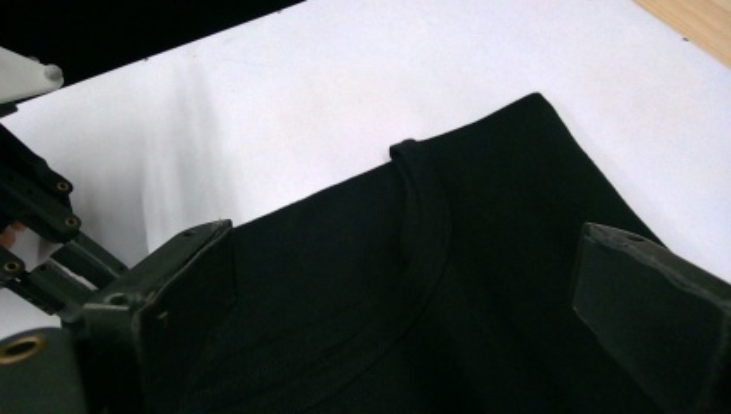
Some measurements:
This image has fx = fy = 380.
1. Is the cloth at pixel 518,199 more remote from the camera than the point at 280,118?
No.
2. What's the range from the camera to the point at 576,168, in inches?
Approximately 8.6 inches.
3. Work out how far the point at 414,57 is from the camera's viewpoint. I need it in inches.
Approximately 11.2 inches.
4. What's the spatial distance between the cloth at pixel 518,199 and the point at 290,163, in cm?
Approximately 14.5 centimeters.
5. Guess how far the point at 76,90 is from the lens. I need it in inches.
Approximately 12.6 inches.
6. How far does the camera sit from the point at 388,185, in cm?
Approximately 22.8 centimeters.
